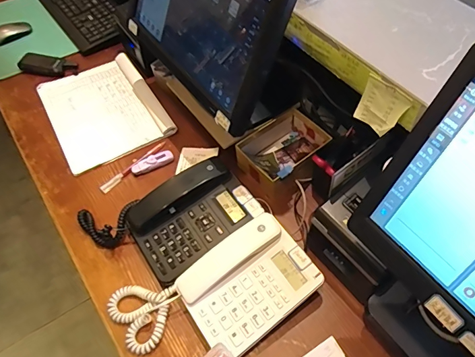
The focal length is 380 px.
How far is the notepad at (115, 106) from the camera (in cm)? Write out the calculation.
Opposite edges: (54, 132), (152, 91)
True span ≈ 24.3 cm
Span in pixels = √((152 − 54)² + (132 − 91)²) = 106 px
Depth = focal length × true span / span in pixels = 380 × 24.3 / 106 = 87.1 cm
